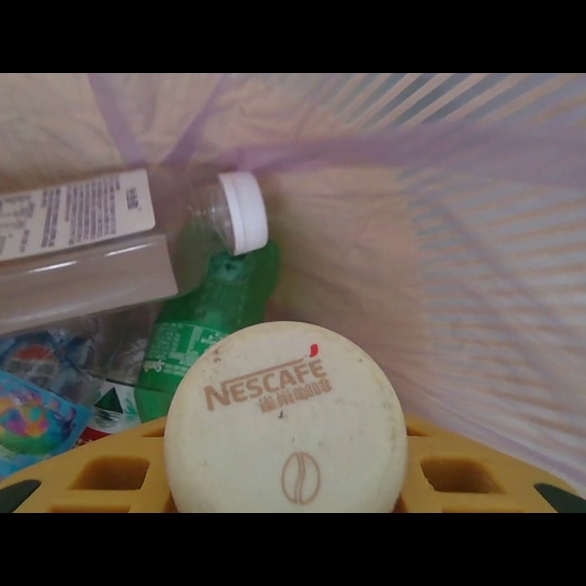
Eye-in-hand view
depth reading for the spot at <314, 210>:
19.0 centimeters.
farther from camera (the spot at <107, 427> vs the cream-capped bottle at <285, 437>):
The spot at <107, 427>.
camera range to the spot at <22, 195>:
19.0 centimeters.
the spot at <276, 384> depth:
6.1 centimeters.
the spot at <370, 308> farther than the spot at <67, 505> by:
14.0 centimeters.
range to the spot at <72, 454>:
7.1 centimeters.
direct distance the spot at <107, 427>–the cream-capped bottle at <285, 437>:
22.4 centimeters.
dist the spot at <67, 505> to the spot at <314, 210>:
15.3 centimeters.
